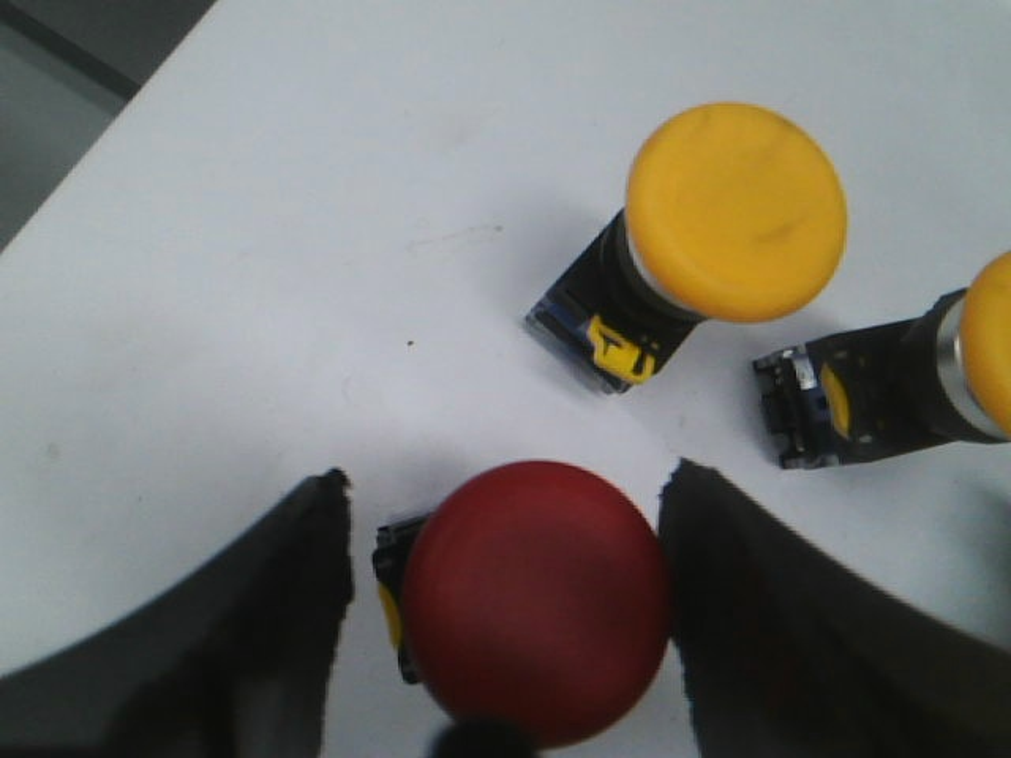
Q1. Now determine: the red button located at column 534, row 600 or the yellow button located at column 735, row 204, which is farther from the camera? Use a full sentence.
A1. Of the pair the red button located at column 534, row 600 and the yellow button located at column 735, row 204, the one farther out is the yellow button.

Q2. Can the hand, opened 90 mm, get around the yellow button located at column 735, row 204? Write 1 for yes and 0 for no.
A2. 1

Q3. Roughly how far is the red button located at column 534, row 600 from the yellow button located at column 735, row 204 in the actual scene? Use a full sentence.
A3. The 3D distance between the red button located at column 534, row 600 and the yellow button located at column 735, row 204 comes to 7 cm.

